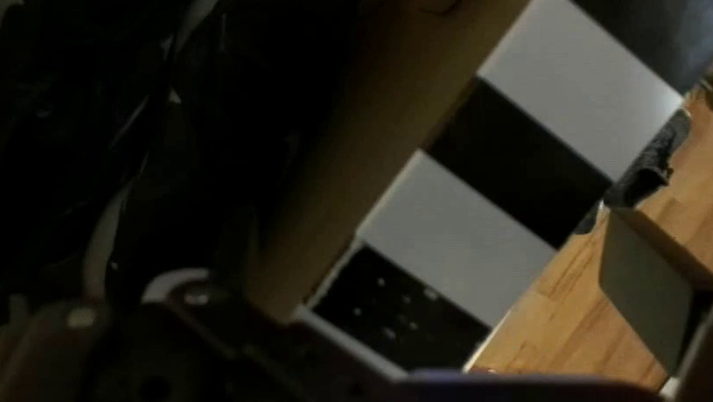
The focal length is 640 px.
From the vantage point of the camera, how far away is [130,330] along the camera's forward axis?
11.0 cm

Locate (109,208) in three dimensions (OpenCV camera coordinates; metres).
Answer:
(-0.145, 0.004, 0.369)

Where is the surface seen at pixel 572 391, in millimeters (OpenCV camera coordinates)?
(31, 28, 99)

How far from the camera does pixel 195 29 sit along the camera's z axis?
340 mm

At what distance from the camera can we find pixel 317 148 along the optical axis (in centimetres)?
42.1

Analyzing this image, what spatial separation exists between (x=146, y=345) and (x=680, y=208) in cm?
186.6

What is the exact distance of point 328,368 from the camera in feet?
0.298

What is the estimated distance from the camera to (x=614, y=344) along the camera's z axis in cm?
188.8

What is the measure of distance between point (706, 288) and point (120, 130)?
11.35 inches

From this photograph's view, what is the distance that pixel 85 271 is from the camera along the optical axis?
399 mm

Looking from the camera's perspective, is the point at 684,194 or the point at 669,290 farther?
the point at 684,194

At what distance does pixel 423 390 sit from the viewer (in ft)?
0.307

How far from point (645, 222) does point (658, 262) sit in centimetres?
1.5

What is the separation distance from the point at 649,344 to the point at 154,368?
10.3 centimetres

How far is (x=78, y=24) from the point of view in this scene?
0.302m

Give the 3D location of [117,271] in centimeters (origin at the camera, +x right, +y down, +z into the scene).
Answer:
(-13.6, 4.0, 35.9)

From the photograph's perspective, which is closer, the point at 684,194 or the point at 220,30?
the point at 220,30

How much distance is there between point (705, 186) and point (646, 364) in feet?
1.845

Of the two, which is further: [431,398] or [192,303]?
[192,303]

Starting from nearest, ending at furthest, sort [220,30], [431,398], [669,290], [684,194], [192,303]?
[431,398] < [192,303] < [669,290] < [220,30] < [684,194]

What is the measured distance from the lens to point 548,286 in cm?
170.0

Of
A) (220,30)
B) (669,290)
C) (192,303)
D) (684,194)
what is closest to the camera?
(192,303)

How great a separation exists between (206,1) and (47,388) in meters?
0.288
